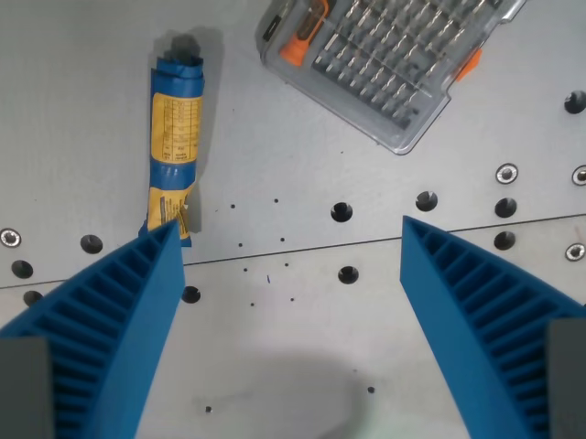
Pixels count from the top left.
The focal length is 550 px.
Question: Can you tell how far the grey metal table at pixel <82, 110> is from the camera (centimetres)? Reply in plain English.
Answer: The estimated depth of the grey metal table at pixel <82, 110> from the camera is 41.8 cm.

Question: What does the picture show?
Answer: A gripper's two blue fingers reach over a pale grey surface with holes, on which lie a blue packet with yellow labels and a clear case of bits with an orange-handled tool.

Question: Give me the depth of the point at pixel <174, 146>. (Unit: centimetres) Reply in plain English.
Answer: Along the camera's viewing axis, the point at pixel <174, 146> is 39.8 cm out.

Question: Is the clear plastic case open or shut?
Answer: Shut

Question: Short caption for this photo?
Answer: Gripper above a worktable

